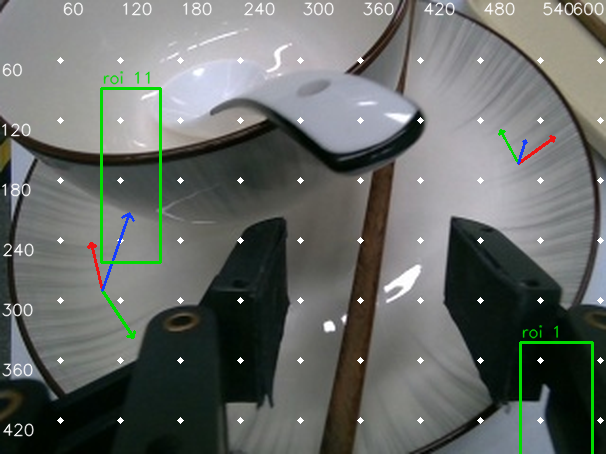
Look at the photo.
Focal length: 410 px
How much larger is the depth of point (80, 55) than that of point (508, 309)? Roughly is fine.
63 millimeters

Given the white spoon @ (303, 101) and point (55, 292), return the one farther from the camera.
point (55, 292)

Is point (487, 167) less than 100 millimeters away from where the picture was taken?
nope

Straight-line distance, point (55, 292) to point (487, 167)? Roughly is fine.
149 millimeters

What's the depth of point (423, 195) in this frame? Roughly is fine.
146 millimeters

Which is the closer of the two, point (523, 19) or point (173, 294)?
point (173, 294)

